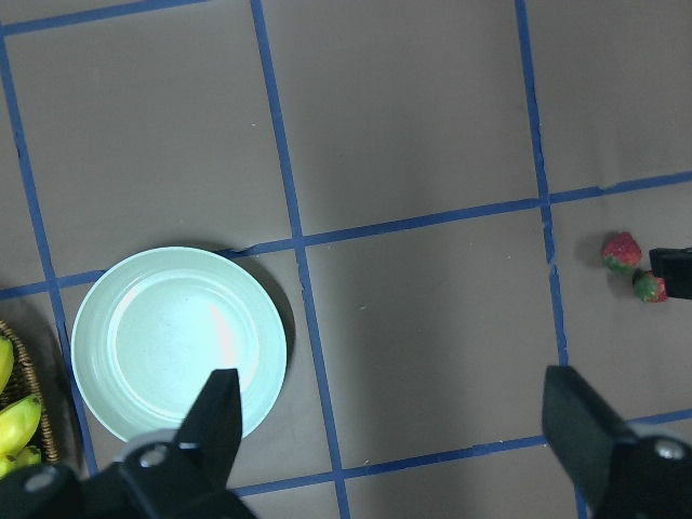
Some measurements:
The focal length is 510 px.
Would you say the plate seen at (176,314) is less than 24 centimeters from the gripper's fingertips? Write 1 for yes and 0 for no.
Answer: 0
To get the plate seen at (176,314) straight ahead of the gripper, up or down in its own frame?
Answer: down
